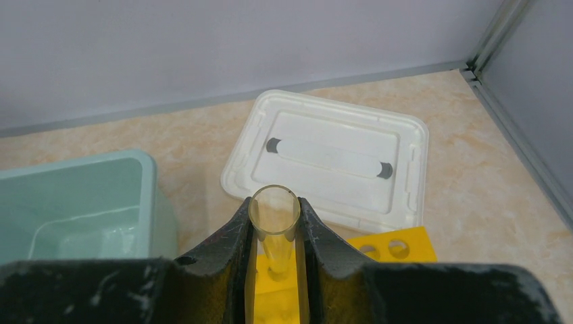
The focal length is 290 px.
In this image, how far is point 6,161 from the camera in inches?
19.40

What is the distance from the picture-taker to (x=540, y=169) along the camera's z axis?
0.452 metres

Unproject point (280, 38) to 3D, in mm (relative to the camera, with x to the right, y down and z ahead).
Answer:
(-11, -209, 483)

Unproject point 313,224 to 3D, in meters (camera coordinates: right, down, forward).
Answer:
(0.010, 0.022, 0.107)

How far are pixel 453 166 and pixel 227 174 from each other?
353 millimetres

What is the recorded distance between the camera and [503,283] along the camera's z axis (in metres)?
0.032

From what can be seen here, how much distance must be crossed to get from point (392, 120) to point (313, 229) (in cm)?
43.9

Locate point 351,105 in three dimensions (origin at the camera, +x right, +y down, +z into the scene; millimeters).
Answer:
(111, -101, 506)

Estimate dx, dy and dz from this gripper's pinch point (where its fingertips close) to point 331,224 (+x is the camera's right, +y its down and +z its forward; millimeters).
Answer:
(67, 65, 263)

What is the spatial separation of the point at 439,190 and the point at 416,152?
0.222 ft

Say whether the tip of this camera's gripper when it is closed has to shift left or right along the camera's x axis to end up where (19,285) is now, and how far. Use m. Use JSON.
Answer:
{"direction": "left", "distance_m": 0.025}

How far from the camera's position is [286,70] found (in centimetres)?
54.3

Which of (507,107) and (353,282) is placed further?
(507,107)

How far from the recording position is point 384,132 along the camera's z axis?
0.488 m

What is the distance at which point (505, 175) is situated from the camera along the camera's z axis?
0.443 m

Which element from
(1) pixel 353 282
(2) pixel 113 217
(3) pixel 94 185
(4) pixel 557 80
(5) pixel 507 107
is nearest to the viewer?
(1) pixel 353 282

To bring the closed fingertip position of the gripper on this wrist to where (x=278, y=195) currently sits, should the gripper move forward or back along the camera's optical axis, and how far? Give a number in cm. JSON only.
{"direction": "back", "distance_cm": 2.3}

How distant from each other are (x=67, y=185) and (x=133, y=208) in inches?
3.30

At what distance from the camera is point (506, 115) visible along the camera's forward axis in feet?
1.676

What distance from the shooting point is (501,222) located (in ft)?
1.329

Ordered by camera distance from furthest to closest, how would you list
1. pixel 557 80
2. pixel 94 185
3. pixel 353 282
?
pixel 557 80 > pixel 94 185 > pixel 353 282

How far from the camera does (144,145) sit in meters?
0.499

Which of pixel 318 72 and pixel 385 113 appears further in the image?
pixel 318 72

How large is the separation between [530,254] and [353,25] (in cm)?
42.3

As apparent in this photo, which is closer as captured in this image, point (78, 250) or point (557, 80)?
point (78, 250)

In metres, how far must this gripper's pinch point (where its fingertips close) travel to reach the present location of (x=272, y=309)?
0.178

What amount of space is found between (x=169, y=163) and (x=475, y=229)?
468 millimetres
